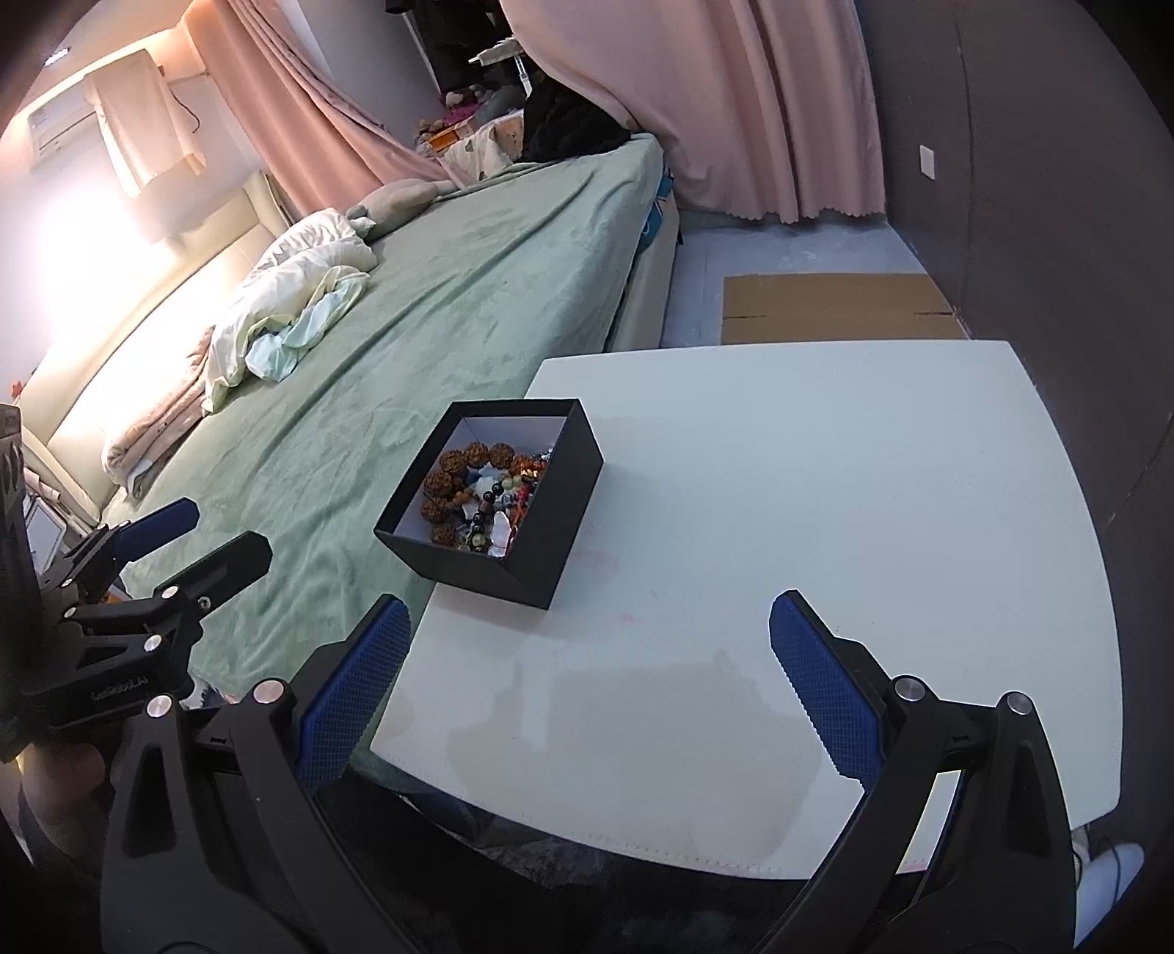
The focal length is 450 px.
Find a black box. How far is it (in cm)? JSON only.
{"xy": [527, 574], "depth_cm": 22.9}
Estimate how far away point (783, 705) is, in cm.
17.5
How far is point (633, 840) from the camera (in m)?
0.154
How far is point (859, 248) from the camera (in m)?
1.200
